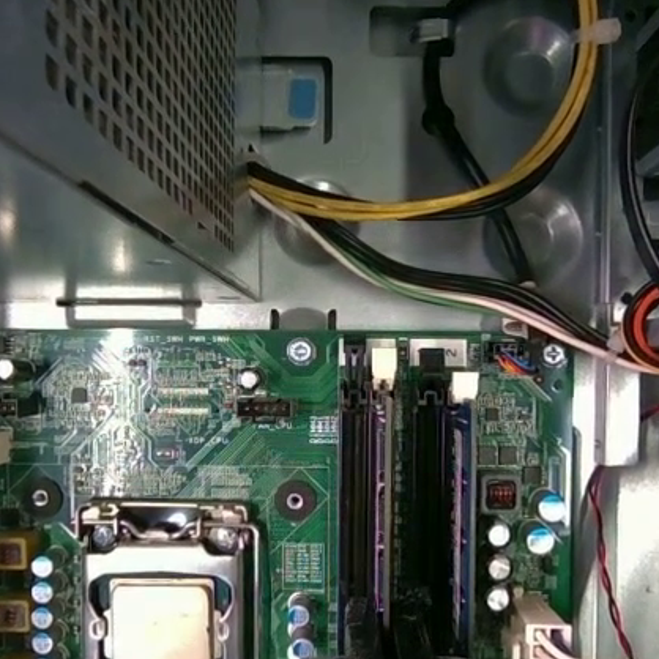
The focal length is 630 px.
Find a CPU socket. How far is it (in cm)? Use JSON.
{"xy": [174, 588], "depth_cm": 17.7}
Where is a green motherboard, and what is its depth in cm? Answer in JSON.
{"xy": [92, 517], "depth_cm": 17.9}
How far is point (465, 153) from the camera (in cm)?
18.7
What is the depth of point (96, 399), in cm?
18.2
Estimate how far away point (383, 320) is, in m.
0.187
